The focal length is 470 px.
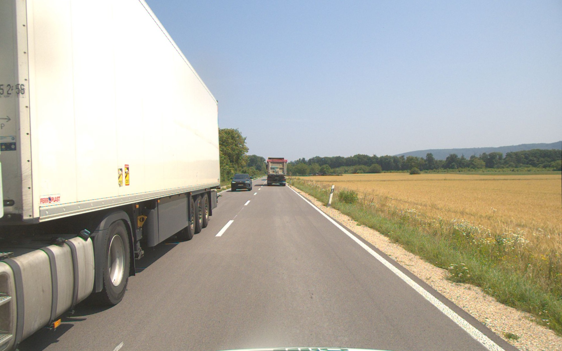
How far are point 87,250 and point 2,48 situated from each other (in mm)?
2070

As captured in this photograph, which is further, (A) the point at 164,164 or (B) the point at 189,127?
(B) the point at 189,127

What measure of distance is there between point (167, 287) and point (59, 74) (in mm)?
3256

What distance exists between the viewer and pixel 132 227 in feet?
20.4

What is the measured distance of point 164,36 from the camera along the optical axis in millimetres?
8297

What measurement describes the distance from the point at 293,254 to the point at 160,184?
2958mm

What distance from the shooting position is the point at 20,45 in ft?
11.7

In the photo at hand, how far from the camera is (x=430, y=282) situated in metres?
7.04

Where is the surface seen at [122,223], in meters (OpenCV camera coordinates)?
(-1.98, 0.58, 5.73)

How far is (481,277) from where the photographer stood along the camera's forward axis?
7.20m

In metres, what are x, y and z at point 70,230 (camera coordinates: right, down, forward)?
(-2.43, 0.62, 5.35)

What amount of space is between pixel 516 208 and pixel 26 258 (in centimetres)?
2093

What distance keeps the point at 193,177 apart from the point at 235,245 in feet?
5.91

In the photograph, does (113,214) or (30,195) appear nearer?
(30,195)

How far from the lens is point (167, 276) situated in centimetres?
716

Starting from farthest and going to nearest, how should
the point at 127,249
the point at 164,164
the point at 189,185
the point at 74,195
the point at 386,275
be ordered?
the point at 189,185 → the point at 164,164 → the point at 386,275 → the point at 127,249 → the point at 74,195

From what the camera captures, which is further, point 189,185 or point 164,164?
point 189,185

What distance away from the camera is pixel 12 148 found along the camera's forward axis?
3385 mm

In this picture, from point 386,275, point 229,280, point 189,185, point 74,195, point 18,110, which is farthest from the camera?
point 189,185

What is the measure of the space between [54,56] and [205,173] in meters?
8.80

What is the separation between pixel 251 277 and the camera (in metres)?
7.10

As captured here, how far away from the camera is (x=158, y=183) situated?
7381 mm

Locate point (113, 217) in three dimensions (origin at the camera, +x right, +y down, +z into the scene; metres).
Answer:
(-2.27, 0.56, 6.22)
